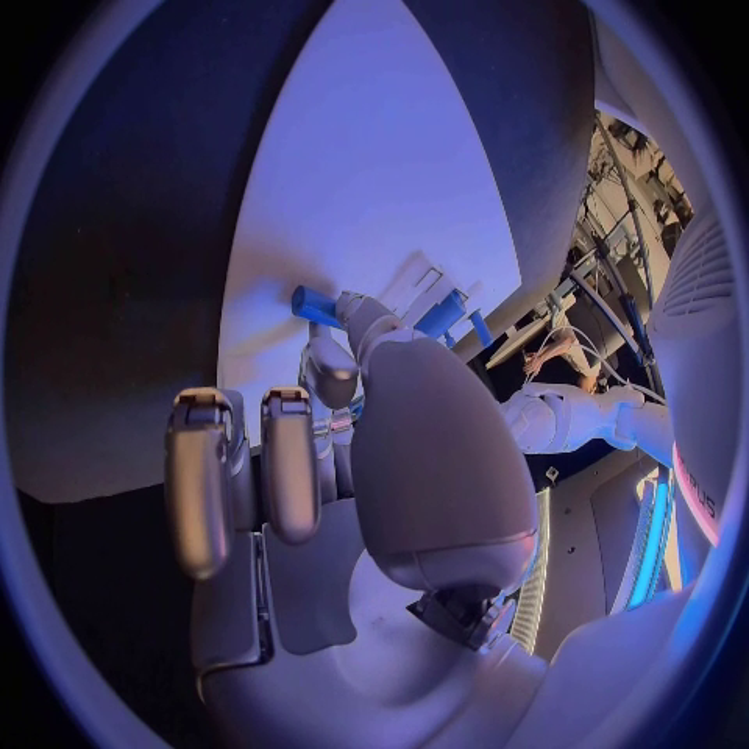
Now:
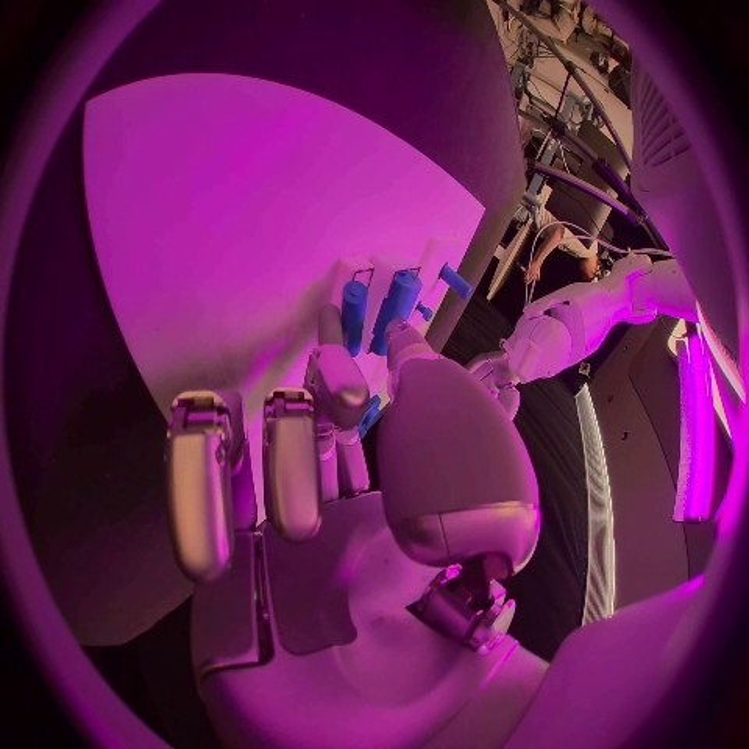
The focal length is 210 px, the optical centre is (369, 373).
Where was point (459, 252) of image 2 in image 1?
[490, 307]
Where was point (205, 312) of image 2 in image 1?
[324, 209]
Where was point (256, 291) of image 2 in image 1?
[364, 226]
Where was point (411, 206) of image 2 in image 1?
[479, 246]
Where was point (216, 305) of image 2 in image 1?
[335, 210]
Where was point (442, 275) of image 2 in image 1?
[472, 317]
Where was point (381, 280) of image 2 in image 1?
[441, 287]
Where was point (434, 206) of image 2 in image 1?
[491, 257]
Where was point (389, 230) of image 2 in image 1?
[459, 253]
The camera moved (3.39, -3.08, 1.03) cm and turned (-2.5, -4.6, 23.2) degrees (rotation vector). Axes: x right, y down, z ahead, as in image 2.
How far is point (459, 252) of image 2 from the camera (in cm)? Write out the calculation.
Same point in image 1: (490, 307)
Lens distortion: too large to triangulate
Depth ≈ 27.3 cm
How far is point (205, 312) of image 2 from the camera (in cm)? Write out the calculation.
Same point in image 1: (324, 209)
Lens distortion: too large to triangulate
Depth ≈ 7.3 cm
